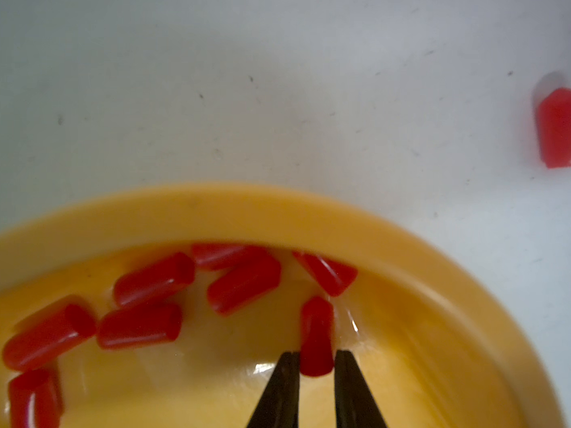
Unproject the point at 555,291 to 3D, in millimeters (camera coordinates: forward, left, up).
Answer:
(92, -104, -28)

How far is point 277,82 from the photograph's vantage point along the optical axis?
0.086 m

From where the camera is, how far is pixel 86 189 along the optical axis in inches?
3.83

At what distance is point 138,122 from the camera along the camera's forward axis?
0.092m

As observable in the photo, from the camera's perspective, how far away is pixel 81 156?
95mm

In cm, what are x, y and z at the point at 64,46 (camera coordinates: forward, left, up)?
(8.9, 6.5, 4.7)

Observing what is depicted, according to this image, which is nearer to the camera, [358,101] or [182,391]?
[358,101]

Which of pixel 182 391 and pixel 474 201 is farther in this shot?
pixel 182 391

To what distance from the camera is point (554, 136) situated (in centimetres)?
7.7

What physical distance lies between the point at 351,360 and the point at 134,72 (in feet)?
0.355

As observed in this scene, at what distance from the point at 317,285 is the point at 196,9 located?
0.090 m

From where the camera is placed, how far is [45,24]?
8.8 cm

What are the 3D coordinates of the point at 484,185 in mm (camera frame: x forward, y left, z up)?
(86, -69, 9)

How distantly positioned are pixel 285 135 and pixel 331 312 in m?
0.060

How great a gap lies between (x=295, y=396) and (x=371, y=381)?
0.127ft

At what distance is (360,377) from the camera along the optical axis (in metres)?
0.077

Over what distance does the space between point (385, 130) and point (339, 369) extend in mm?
73

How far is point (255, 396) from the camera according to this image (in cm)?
10.7

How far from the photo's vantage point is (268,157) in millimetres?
91

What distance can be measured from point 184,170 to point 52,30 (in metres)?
0.052
